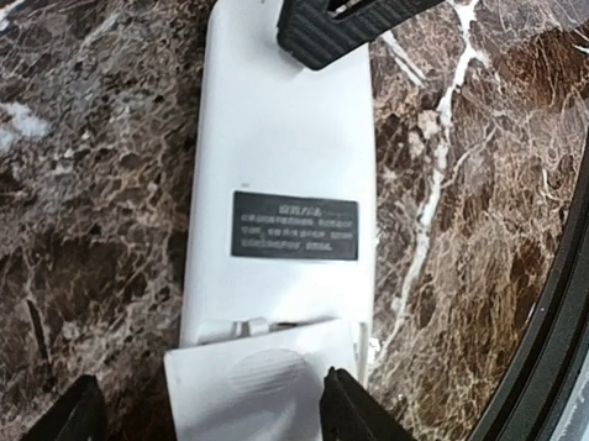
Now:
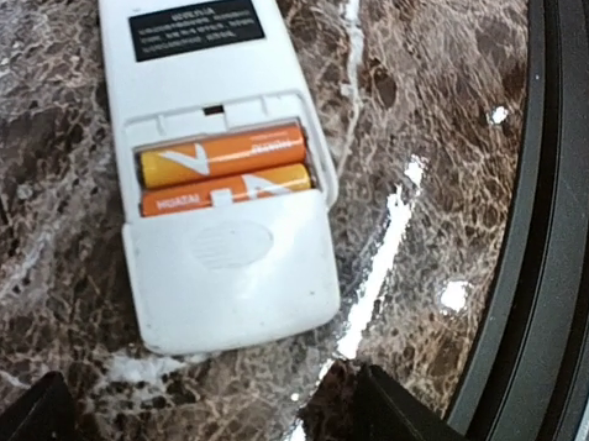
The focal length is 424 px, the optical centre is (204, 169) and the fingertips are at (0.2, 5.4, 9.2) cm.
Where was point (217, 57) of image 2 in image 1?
[309, 271]
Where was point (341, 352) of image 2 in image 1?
out of view
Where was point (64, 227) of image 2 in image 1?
[108, 381]
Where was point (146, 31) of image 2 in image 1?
[249, 218]
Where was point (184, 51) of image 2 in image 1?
[280, 257]
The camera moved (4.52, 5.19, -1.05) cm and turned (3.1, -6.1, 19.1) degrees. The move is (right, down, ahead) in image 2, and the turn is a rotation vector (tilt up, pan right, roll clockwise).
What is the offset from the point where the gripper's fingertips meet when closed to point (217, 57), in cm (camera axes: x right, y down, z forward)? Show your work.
In image 1: (309, 271)
Lens distortion: small
Corrected for the turn = (309, 271) rotated by (-3.1, 6.1, -19.1) degrees = (393, 250)
Parallax in y = 250 − 57 = 193 px
Pixels from centre = 250 − 169 = 81 px
Depth = (focal length × move down − pixels from centre × move ahead) ÷ parallax = (424 × 5.19 − 81 × (-1.05)) ÷ 193 = (2200.56 − (-85.05)) ÷ 193 = 2285.61 ÷ 193 = 11.8 cm
Right of the camera = (x − centre x) × depth ÷ focal length = (217 − 204) × 11.8 ÷ 424 = 0.4 cm
Down from the camera = (y − centre y) × depth ÷ focal length = (57 − 169) × 11.8 ÷ 424 = -3.1 cm
From the fingertips = (right, down, depth) − fingertips = (0.4, -3.1, 11.8) − (0.2, 5.4, 9.2) = (0.2, -8.5, 2.6) cm
Would closing now pinch that exact spot? no
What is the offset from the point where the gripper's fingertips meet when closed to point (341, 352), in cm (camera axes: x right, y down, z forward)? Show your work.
In image 1: out of view, so can't triangulate
Depth ≈ 10.0 cm
Right of the camera ≈ 3.6 cm
Down from the camera ≈ 4.8 cm
From the fingertips = (right, down, depth) − fingertips = (3.6, 4.8, 10.0) − (0.2, 5.4, 9.2) = (3.4, -0.6, 0.8) cm
Would closing now pinch that exact spot? maybe
